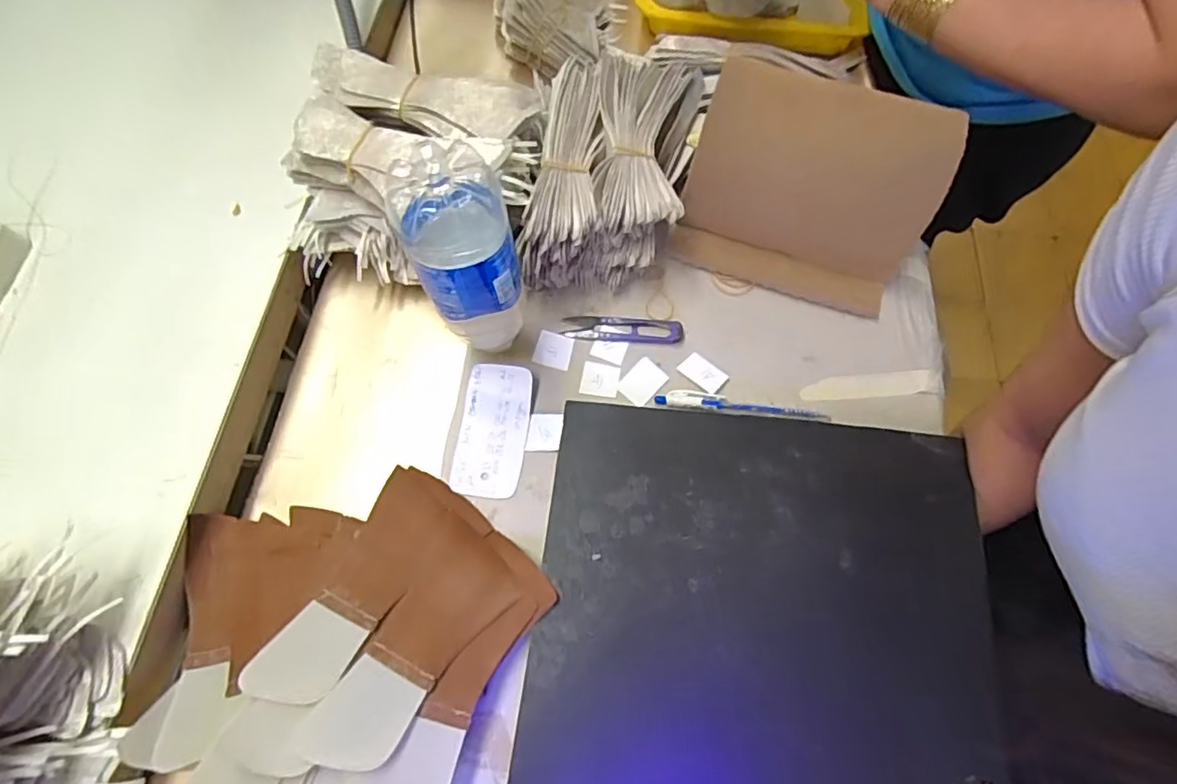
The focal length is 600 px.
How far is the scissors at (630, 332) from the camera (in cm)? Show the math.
Edge pixels: (564, 327), (684, 334)
Real size across the line of sight ≈ 10.2 cm
Size in pixels = √((684 − 564)² + (334 − 327)²) = 120 px
Depth = focal length × real size / size in pixels = 600 × 10.2 / 120 = 51.0 cm
